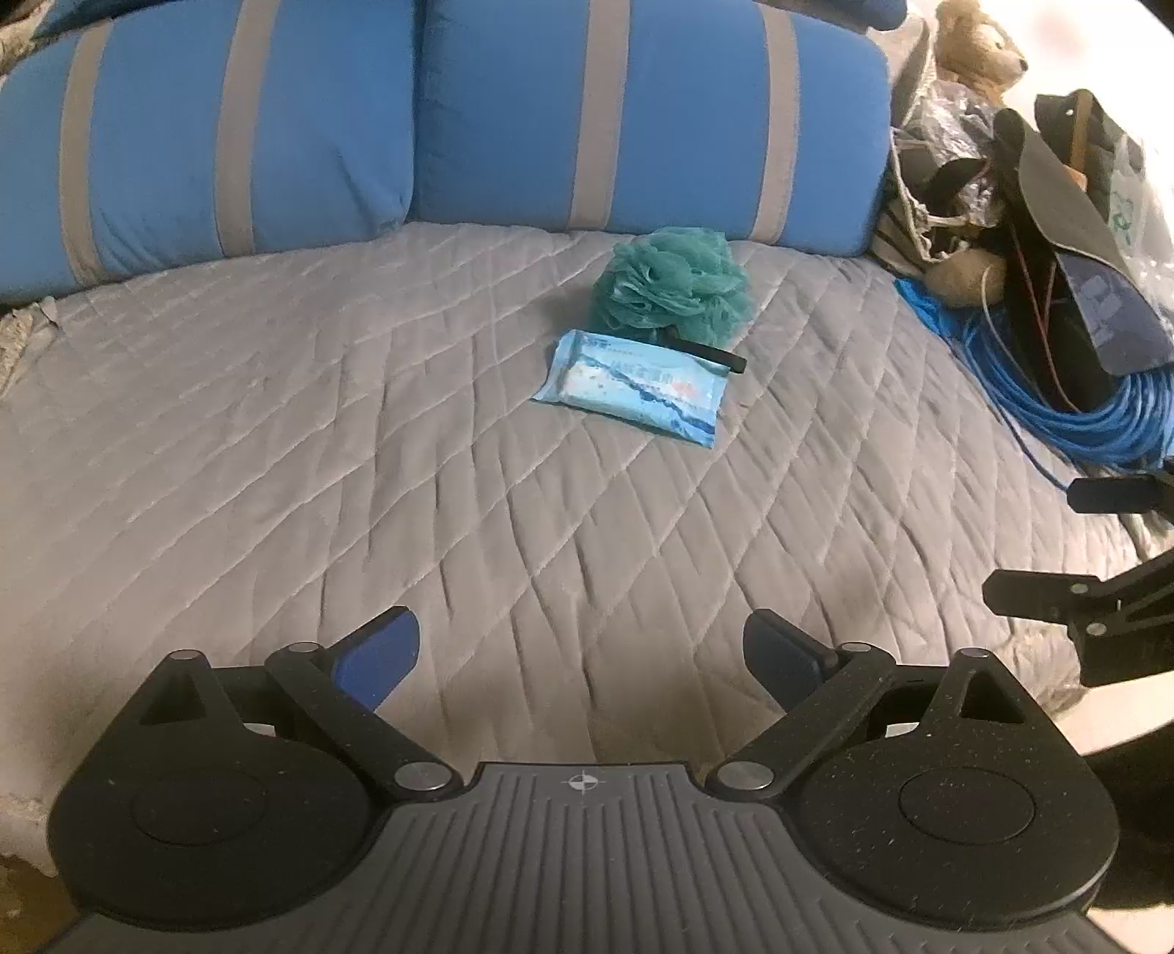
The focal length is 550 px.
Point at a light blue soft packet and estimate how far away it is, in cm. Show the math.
Location: (662, 389)
Opposite edges: (552, 360), (718, 406)
Apparent size = √((718 − 552)² + (406 − 360)²) = 172 px
Real size ≈ 11.9 cm
Distance = focal length × real size ÷ apparent size = 550 × 11.9 ÷ 172 = 38.1 cm
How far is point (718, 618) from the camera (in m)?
0.258
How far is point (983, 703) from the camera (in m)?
0.070
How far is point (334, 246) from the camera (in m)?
0.475
